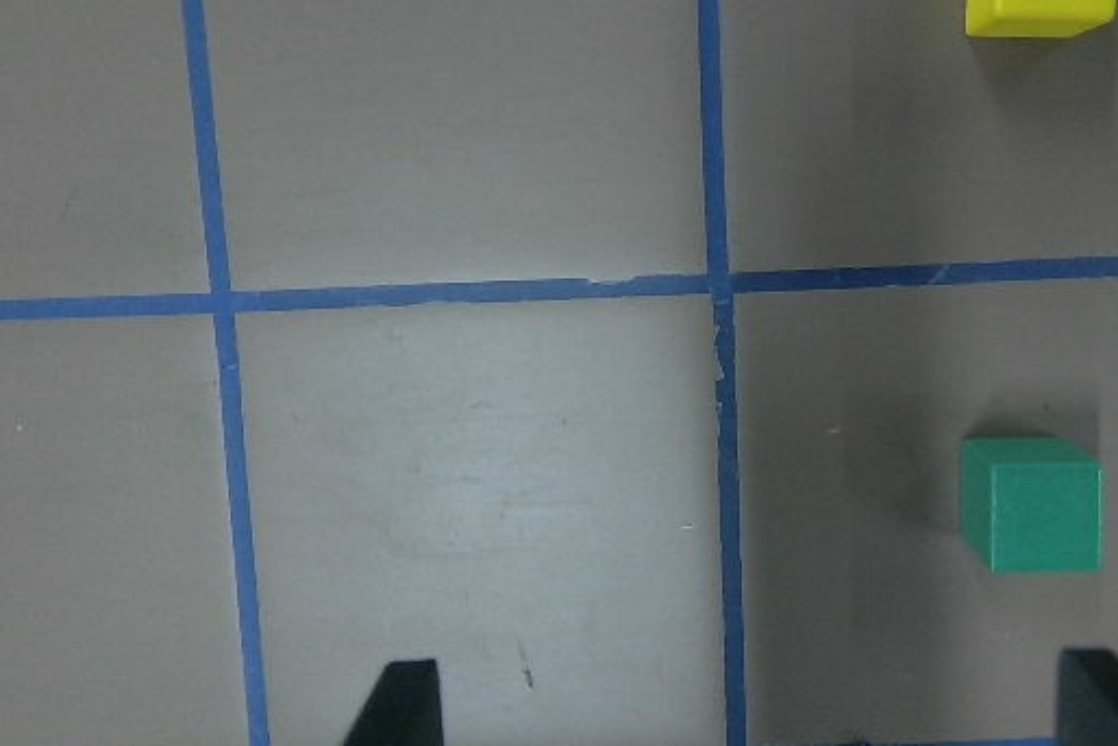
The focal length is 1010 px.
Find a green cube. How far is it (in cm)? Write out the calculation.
Location: (1032, 490)
Edges: (960, 504), (1103, 504)
Size in pixels = 1103 - 960 = 143 px
True size ≈ 6.4 cm
Depth = focal length · true size / size in pixels = 1010 · 6.4 / 143 = 45.2 cm
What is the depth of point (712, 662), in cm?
50.3
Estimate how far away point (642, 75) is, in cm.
47.0
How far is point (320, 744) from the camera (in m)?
0.512
